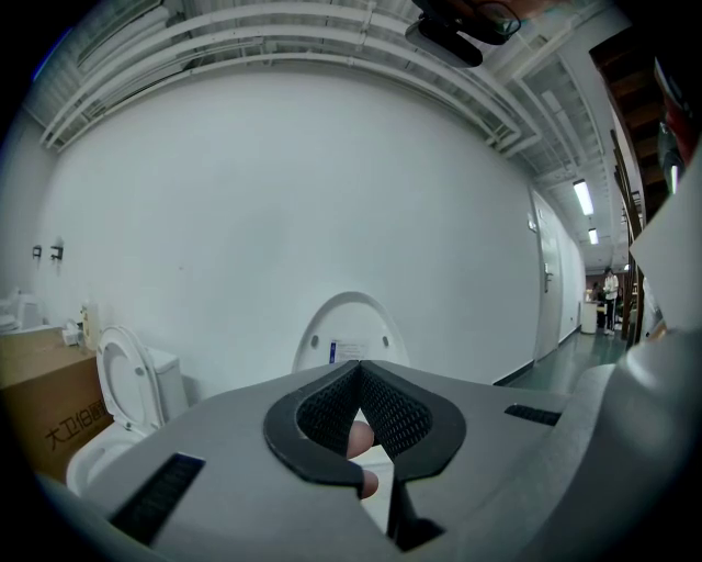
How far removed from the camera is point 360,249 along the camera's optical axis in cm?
70.0

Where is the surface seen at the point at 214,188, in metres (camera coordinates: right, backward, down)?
(-0.630, -0.560, -0.414)

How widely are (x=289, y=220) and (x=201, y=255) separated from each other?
405 millimetres

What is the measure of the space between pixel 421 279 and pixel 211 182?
3.602 ft

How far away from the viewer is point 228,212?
577mm

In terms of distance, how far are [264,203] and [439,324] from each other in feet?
3.257

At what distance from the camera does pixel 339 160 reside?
706mm

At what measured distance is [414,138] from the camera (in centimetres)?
83.4

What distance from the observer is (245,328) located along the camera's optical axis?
1.888 ft

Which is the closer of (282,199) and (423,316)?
(282,199)

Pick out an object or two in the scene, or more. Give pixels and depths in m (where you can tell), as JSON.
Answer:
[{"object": "plain white wall", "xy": [274, 198], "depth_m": 0.627}, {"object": "white door", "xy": [546, 289]}, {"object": "strip light", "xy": [584, 198]}]

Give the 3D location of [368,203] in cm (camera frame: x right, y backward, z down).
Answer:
(6.3, -72.4, -35.3)

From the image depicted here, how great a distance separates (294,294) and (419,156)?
104.0 centimetres

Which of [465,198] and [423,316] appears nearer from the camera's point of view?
[423,316]

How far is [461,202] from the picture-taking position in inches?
34.69

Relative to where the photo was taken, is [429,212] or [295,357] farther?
[429,212]

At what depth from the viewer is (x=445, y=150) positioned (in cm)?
89.7

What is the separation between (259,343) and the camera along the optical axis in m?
0.586
